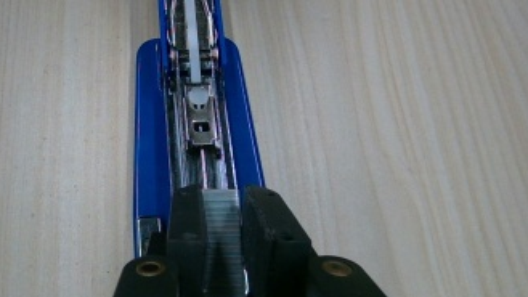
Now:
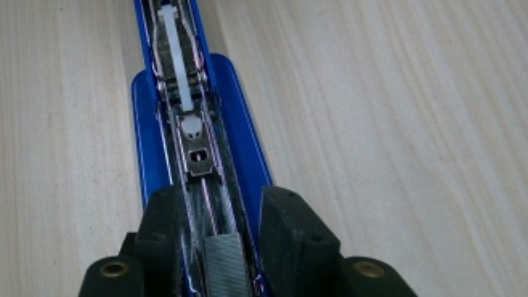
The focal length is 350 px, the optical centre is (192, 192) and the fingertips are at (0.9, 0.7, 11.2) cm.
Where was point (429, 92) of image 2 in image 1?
[407, 110]
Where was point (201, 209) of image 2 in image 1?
[195, 177]
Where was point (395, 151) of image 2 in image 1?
[372, 157]
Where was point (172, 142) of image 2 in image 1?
[173, 113]
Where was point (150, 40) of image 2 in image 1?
[167, 9]
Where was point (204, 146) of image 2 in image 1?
[207, 119]
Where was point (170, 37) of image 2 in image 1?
[187, 10]
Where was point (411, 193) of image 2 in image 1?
[381, 196]
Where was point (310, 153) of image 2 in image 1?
[297, 146]
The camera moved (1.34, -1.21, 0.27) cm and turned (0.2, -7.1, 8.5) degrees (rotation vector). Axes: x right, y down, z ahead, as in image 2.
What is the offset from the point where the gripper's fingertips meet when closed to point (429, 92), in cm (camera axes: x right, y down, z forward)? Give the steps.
Same point in image 1: (407, 110)
Lens distortion: small
With the camera's turn undone = (407, 110) rotated by (-0.2, 7.1, -8.5) degrees = (455, 67)
Parallax in x = 455 - 429 = 26 px
Pixels from centre = 455 - 192 = 263 px
Depth = (focal length * move right - pixels from centre * move ahead) / parallax = (350 * 1.34 - 263 * 0.27) / 26 = (469 - 71.01) / 26 = 397.99 / 26 = 15.3 cm
Right of the camera = (x - centre x) * depth / focal length = (429 - 192) * 15.3 / 350 = 10.4 cm
Down from the camera = (y - centre y) * depth / focal length = (92 - 192) * 15.3 / 350 = -4.4 cm
Offset = (right, down, depth) - fingertips = (10.4, -4.4, 15.3) - (0.9, 0.7, 11.2) = (9.5, -5.1, 4.1) cm
If I closed now, would that point be between the fingertips? no
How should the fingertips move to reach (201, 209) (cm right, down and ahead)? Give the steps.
Same point in image 1: (195, 177)
Lens distortion: small
With the camera's turn undone = (195, 177) rotated by (-0.2, 7.1, -8.5) degrees = (236, 175)
Parallax in x = 236 - 201 = 35 px
Pixels from centre = 236 - 192 = 44 px
Depth = (focal length * move right - pixels from centre * move ahead) / parallax = (350 * 1.34 - 44 * 0.27) / 35 = (469 - 11.88) / 35 = 457.12 / 35 = 13.1 cm
Right of the camera = (x - centre x) * depth / focal length = (201 - 192) * 13.1 / 350 = 0.3 cm
Down from the camera = (y - centre y) * depth / focal length = (209 - 192) * 13.1 / 350 = 0.6 cm
Offset = (right, down, depth) - fingertips = (0.3, 0.6, 13.1) - (0.9, 0.7, 11.2) = (-0.6, -0.1, 1.9) cm
If I closed now, would that point be between the fingertips? no
